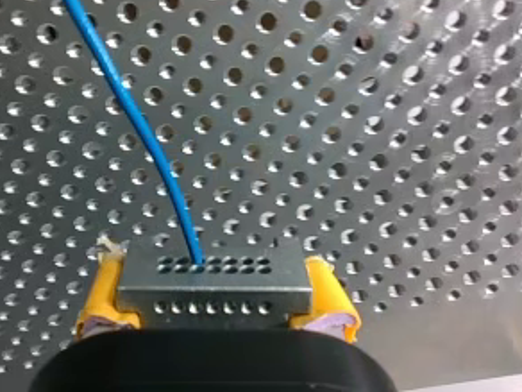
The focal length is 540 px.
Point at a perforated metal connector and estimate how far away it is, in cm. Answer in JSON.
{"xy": [244, 290], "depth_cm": 11.2}
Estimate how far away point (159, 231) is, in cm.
29.7
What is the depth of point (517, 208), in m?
0.28
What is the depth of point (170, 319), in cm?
11.6
